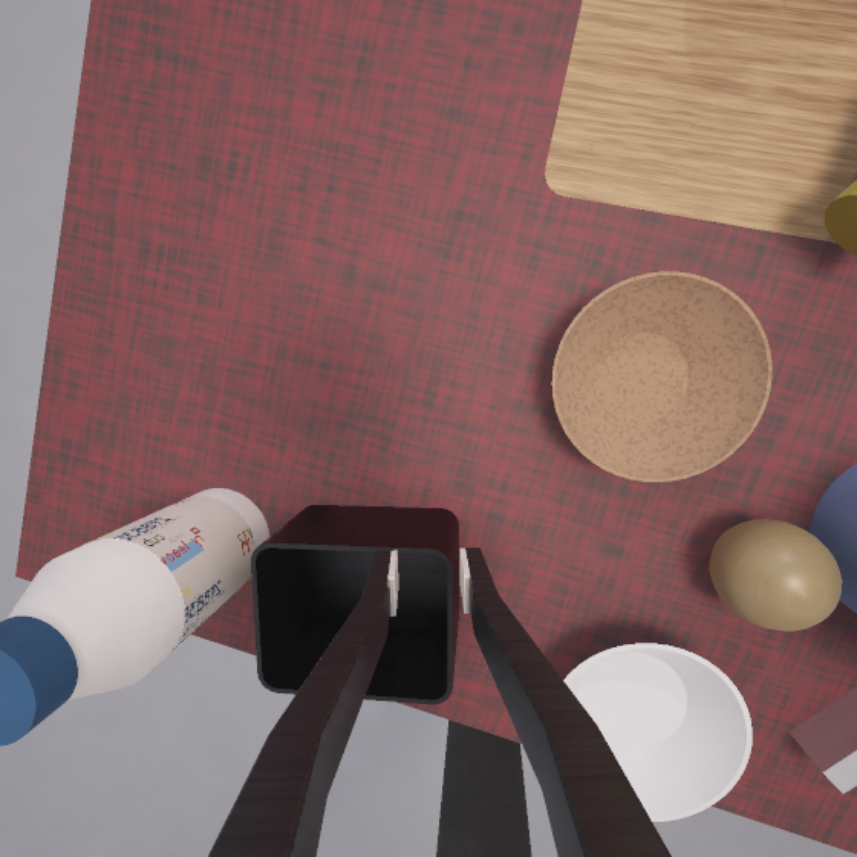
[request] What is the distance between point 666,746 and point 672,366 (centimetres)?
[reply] 18
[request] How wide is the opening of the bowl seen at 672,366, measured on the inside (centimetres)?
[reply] 8
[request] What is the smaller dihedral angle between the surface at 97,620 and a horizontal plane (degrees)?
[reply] 62
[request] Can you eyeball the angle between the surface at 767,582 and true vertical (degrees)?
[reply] 54
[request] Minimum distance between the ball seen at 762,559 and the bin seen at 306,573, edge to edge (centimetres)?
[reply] 11
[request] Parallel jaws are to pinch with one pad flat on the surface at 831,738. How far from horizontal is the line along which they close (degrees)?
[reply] 0
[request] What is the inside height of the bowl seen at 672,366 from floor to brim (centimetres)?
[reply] 2
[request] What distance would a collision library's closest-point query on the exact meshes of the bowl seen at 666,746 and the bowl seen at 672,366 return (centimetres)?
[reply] 7
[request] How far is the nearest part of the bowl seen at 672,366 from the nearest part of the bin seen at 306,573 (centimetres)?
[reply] 6
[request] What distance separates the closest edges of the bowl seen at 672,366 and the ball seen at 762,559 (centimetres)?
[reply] 3
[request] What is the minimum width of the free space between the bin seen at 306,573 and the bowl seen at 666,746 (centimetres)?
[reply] 5
